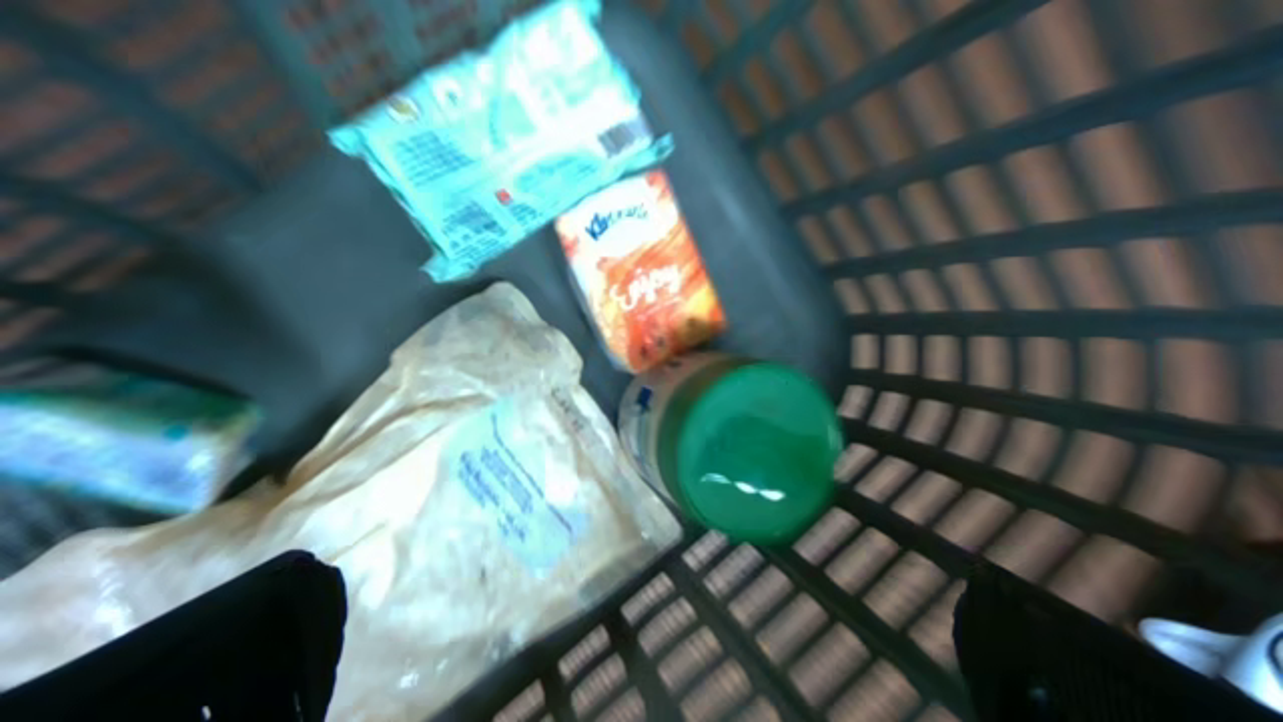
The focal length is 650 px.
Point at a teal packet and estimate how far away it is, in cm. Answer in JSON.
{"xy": [510, 131], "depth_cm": 26.3}
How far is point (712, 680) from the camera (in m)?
0.233
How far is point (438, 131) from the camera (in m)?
0.248
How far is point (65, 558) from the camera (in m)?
0.218
